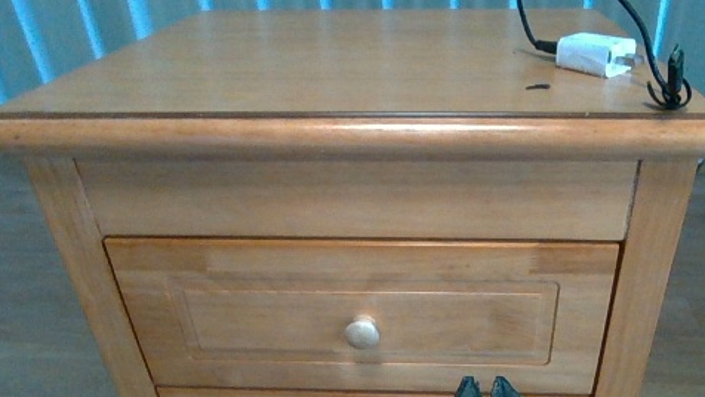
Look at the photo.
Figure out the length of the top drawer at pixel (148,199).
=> 36.7 cm
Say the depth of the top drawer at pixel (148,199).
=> 40.3 cm
